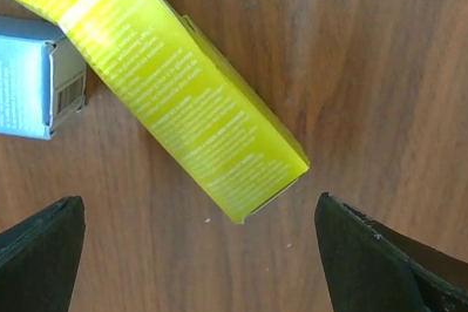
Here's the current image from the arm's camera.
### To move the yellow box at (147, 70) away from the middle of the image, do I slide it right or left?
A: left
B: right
A

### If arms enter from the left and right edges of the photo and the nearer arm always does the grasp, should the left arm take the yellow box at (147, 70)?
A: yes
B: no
A

